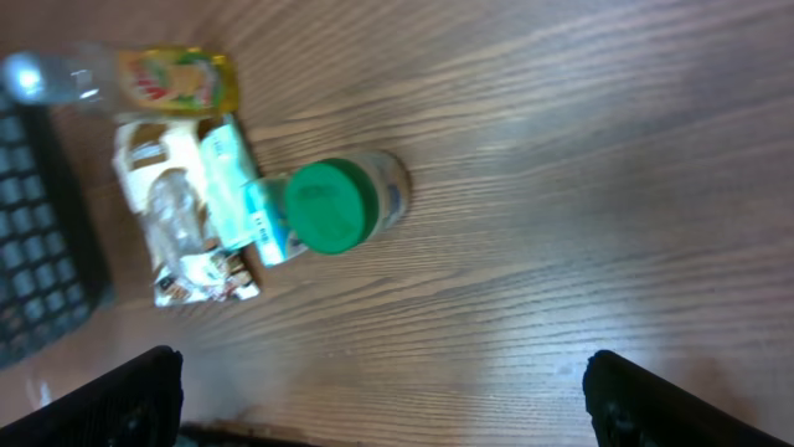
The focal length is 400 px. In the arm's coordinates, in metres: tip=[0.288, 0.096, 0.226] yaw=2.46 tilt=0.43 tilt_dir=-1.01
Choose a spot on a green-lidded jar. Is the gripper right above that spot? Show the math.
Green-lidded jar: at (349, 193)
Spot straight below the gripper: (521, 185)
Gap right in the image ≈ -0.100 m
Gap up in the image ≈ 0.001 m
Image right, in the arm's axes = (cos(yaw), sin(yaw)) = (cos(2.46), sin(2.46)) = (-0.777, 0.630)
Image up, in the arm's axes = (-sin(yaw), cos(yaw)) = (-0.630, -0.777)
Move = gap right × image right + gap up × image up = -0.100 × (-0.777, 0.630) + 0.001 × (-0.630, -0.777) = (0.077, -0.064) m
Goal = tip + move = (0.288, 0.096) + (0.077, -0.064) = (0.365, 0.032) m
Distance to move = √(0.077² + (-0.064)²) = 0.100 m
Lined up (within 0.02 m)? 0.100 ≥ 0.02, so no
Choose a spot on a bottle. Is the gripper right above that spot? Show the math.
Bottle: at (155, 81)
Spot straight below the gripper: (521, 185)
Gap right in the image ≈ -0.268 m
Gap up in the image ≈ 0.075 m
Image right, in the arm's axes = (cos(yaw), sin(yaw)) = (cos(2.46), sin(2.46)) = (-0.777, 0.630)
Image up, in the arm's axes = (-sin(yaw), cos(yaw)) = (-0.630, -0.777)
Move = gap right × image right + gap up × image up = -0.268 × (-0.777, 0.630) + 0.075 × (-0.630, -0.777) = (0.161, -0.227) m
Goal = tip + move = (0.288, 0.096) + (0.161, -0.227) = (0.449, -0.131) m
Distance to move = √(0.161² + (-0.227)²) = 0.278 m
Lined up (within 0.02 m)? 0.278 ≥ 0.02, so no
